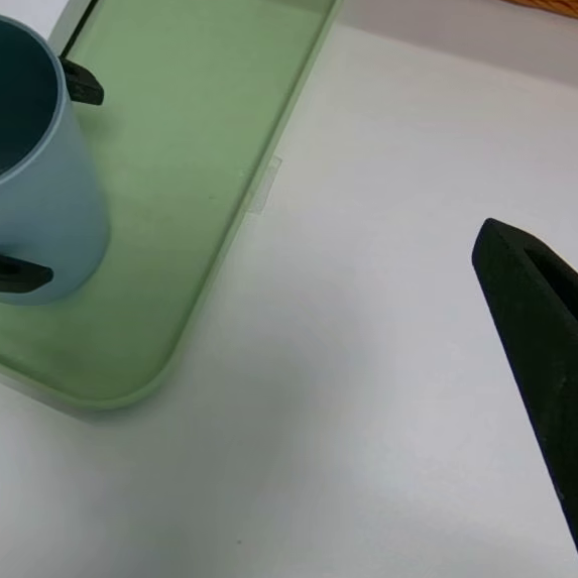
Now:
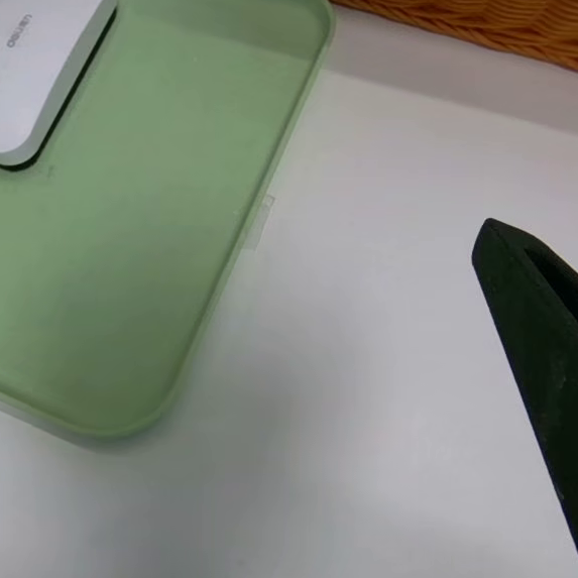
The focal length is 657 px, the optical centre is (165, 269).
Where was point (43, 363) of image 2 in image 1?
[37, 330]
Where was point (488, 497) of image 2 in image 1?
[499, 477]
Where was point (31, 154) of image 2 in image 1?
hidden
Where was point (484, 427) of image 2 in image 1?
[497, 403]
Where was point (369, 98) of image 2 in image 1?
[384, 55]
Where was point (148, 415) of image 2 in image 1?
[145, 385]
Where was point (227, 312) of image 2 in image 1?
[229, 279]
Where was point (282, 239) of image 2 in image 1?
[289, 204]
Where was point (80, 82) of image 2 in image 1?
[78, 34]
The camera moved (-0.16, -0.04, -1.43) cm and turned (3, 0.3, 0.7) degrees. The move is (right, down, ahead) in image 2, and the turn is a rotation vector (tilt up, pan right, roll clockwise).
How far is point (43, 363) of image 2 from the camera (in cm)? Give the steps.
Match in image 1: (37, 330)
Lens distortion: small
Without the rotation = (37, 330) rotated by (-3, -0.3, -0.7) degrees = (34, 367)
Shift in x = 34 − 43 = -9 px, too small to triangulate
Depth ≈ 29.3 cm
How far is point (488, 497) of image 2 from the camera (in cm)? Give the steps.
Match in image 1: (499, 477)
Lens distortion: small
Without the rotation = (499, 477) rotated by (-3, -0.3, -0.7) degrees = (503, 511)
Shift in x = 503 − 488 = 15 px
Pixels from centre = 503 − 165 = 338 px
Depth = (focal length × move right − pixels from centre × move ahead) / shift = (657 × (-0.16) − 338 × (-1.43)) / 15 = (-105.12 − (-483.34)) / 15 = 378.22 / 15 = 25.2 cm
